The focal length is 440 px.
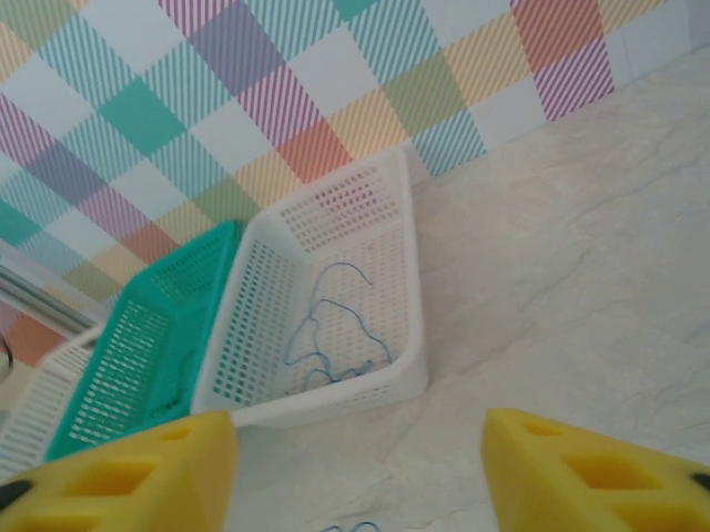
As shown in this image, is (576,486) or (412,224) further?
(412,224)

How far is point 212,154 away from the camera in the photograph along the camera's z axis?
25.25 inches

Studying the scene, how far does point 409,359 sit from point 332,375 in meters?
0.188

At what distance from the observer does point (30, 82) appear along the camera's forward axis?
0.568 m

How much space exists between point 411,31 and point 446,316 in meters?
0.344

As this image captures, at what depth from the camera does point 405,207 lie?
1.560 feet

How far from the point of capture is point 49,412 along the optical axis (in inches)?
31.24

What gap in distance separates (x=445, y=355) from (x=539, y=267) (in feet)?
0.448

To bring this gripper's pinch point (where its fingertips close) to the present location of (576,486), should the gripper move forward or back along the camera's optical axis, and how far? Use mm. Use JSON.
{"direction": "back", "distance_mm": 32}

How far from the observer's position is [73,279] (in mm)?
830

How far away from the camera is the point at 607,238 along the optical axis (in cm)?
43.7

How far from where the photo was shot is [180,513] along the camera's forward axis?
2.68 inches

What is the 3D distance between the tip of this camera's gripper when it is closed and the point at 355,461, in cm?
37.4

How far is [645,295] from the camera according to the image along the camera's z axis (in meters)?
0.382

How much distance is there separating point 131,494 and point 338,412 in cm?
42.1

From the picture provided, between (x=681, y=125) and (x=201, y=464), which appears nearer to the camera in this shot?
(x=201, y=464)

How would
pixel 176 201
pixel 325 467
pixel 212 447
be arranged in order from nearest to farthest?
pixel 212 447 < pixel 325 467 < pixel 176 201

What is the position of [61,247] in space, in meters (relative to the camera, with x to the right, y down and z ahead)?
(-0.515, -0.036, 0.773)

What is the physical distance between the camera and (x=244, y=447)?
0.522 meters

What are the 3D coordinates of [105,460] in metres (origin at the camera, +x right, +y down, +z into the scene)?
(-0.040, 0.032, 0.071)

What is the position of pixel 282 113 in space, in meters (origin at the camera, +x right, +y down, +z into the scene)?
(-0.093, -0.211, 0.596)

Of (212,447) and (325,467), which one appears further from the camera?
(325,467)

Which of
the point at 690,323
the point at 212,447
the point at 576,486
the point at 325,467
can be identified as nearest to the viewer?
the point at 576,486

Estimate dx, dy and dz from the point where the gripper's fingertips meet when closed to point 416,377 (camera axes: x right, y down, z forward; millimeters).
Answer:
(59, 64, 302)

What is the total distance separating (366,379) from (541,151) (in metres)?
0.405

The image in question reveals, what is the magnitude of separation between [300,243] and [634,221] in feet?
1.428

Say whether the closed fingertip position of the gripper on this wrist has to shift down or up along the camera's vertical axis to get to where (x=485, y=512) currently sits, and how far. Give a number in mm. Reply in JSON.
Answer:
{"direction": "down", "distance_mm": 159}
